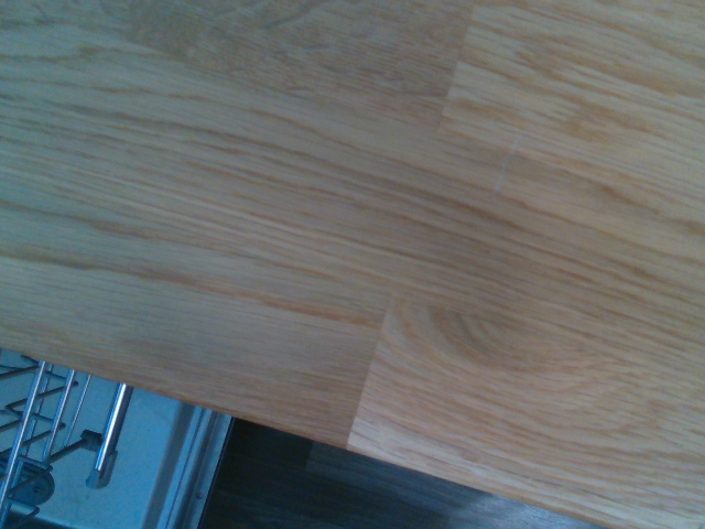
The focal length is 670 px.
The 3D distance between the surface at (237,356) and the surface at (321,349) comes to 3 centimetres.
The distance between the lens and the surface at (576,185) is 22 centimetres.
The distance from the camera to the surface at (366,195) comes out to 22 centimetres.
The camera is separated from the surface at (224,47) by 22 centimetres.
